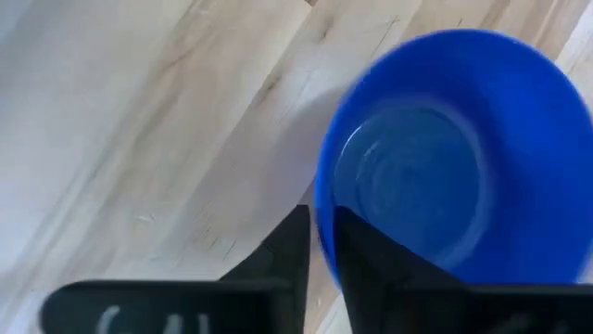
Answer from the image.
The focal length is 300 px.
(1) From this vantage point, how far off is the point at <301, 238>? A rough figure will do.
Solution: Approx. 77 millimetres.
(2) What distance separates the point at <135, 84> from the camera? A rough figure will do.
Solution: Approx. 125 millimetres.
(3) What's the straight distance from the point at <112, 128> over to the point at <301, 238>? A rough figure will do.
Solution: Approx. 98 millimetres.
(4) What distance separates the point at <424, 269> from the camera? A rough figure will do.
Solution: Approx. 63 millimetres.
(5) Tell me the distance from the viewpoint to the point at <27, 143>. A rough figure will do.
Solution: Approx. 118 millimetres.
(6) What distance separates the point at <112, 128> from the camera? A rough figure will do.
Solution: Approx. 124 millimetres.
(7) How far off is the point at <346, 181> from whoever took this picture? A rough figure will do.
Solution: Approx. 133 millimetres.
